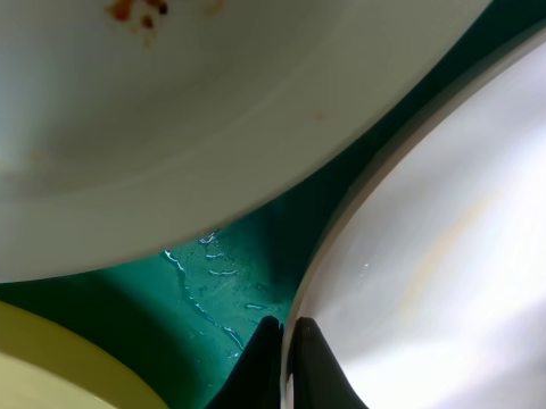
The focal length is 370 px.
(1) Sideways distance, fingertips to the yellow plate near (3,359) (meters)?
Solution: Probably 0.061 m left.
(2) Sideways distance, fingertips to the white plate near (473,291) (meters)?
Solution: Probably 0.053 m right.
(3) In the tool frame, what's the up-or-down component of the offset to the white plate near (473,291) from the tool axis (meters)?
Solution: Jog 0.005 m up.
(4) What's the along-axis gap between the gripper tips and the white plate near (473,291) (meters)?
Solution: Close to 0.011 m.
